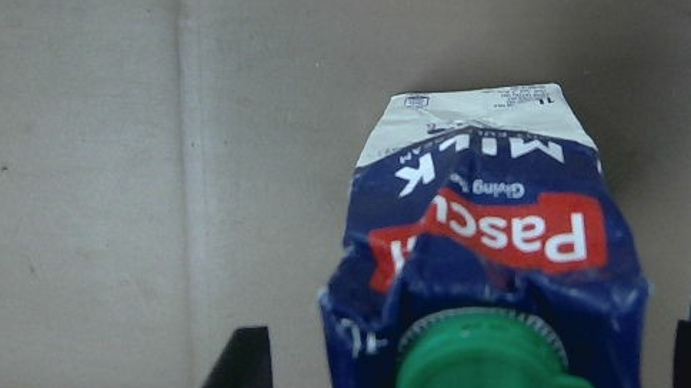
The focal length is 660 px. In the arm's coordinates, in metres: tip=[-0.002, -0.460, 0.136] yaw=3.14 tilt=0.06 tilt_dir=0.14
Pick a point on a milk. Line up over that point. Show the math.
Milk: pixel (483, 200)
Going straight down, the gripper lands at: (466, 190)
Error right in the image ≈ 0.004 m
Error up in the image ≈ 0.038 m
Image right, in the arm's axes = (cos(yaw), sin(yaw)) = (cos(3.14), sin(3.14)) = (-1.000, 0.002)
Image up, in the arm's axes = (-sin(yaw), cos(yaw)) = (-0.002, -1.000)
Move = error right × image right + error up × image up = 0.004 × (-1.000, 0.002) + 0.038 × (-0.002, -1.000) = (-0.004, -0.038) m
Target = tip + move = (-0.002, -0.460) + (-0.004, -0.038) = (-0.006, -0.498) m
Length of the move = √((-0.004)² + (-0.038)²) = 0.038 m
Lined up before moving (within 0.02 m)? 0.038 ≥ 0.02, so no
